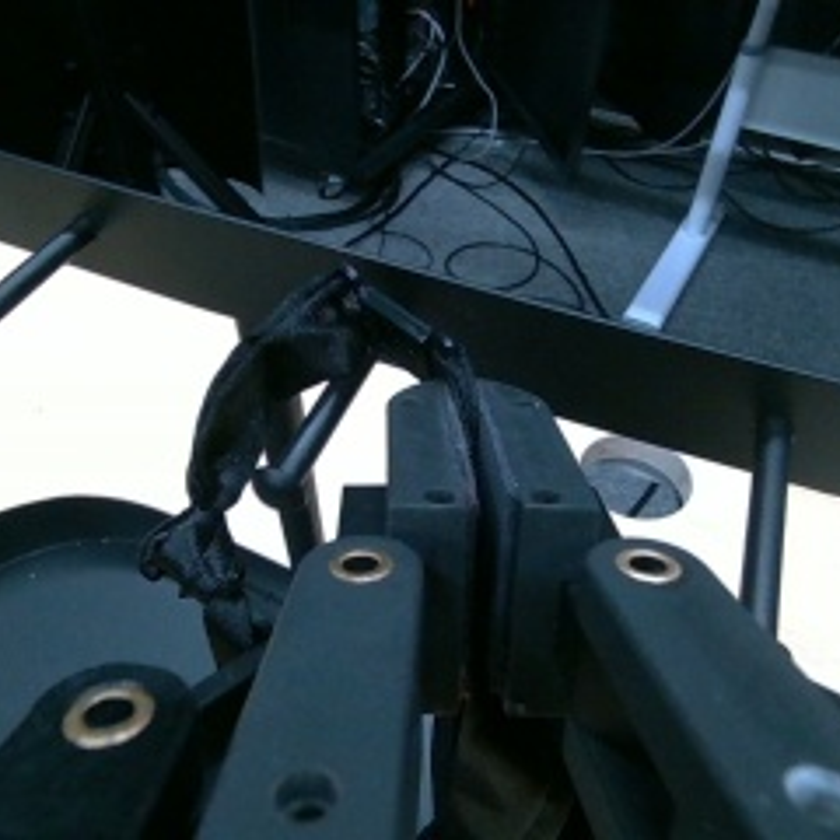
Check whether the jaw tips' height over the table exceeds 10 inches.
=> Nope.
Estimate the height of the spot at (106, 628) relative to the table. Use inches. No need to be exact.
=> 0 inches.
